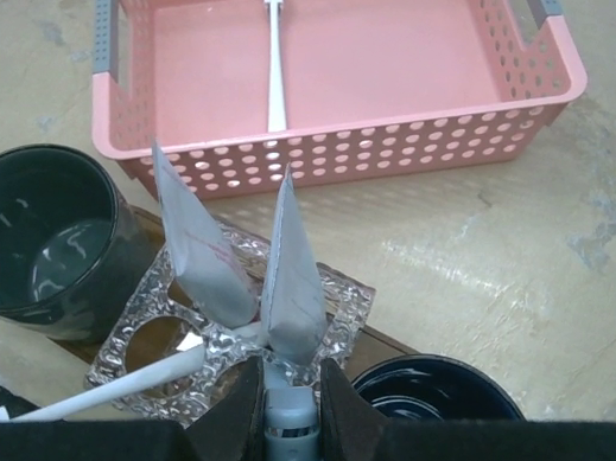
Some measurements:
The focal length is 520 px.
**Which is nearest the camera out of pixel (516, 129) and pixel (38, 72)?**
pixel (516, 129)

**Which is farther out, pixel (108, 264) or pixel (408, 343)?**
pixel (408, 343)

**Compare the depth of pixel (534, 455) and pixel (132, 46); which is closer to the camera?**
pixel (534, 455)

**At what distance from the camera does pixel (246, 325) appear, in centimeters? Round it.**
23

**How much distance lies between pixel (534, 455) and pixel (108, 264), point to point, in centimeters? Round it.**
24

